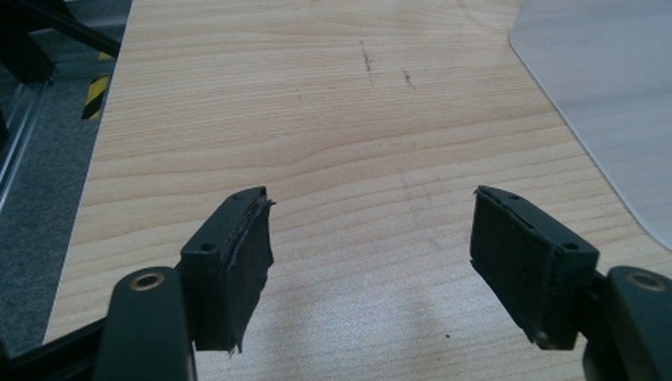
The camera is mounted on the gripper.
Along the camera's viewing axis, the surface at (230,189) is 17 centimetres out.
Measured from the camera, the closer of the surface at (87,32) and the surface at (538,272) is the surface at (538,272).
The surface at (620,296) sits 6 centimetres from the camera.
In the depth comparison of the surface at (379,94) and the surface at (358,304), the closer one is the surface at (358,304).
